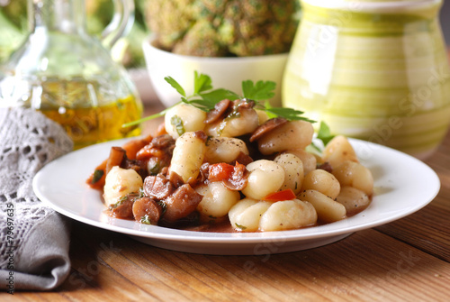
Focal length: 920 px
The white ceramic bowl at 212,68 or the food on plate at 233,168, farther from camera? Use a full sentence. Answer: Of the white ceramic bowl at 212,68 and the food on plate at 233,168, the more distant from the viewpoint is the white ceramic bowl.
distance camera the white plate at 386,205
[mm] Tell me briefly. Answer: The white plate at 386,205 sits 532 mm from the camera.
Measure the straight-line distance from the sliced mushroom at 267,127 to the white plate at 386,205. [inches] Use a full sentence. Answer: The real-world distance between the sliced mushroom at 267,127 and the white plate at 386,205 is approximately 3.3 in.
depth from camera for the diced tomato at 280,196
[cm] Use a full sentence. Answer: From the lens, the diced tomato at 280,196 is about 51.3 cm away.
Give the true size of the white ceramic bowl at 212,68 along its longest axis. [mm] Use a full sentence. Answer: At its longest, the white ceramic bowl at 212,68 measures roughly 110 mm.
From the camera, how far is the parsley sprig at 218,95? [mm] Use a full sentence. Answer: The range from the camera to the parsley sprig at 218,95 is 571 mm.
